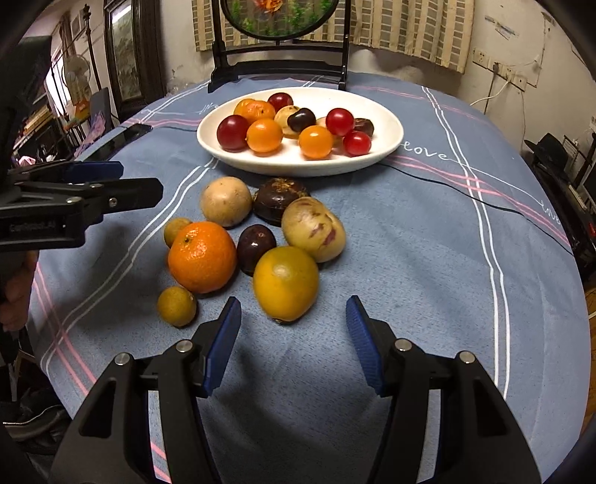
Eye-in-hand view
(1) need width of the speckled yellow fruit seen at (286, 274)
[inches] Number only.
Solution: 1.4
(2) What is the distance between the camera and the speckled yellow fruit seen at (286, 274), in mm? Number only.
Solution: 117
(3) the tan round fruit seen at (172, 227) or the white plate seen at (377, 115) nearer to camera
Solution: tan round fruit
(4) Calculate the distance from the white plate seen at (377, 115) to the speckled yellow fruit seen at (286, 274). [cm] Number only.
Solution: 28.1
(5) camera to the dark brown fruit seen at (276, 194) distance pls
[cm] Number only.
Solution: 17.0
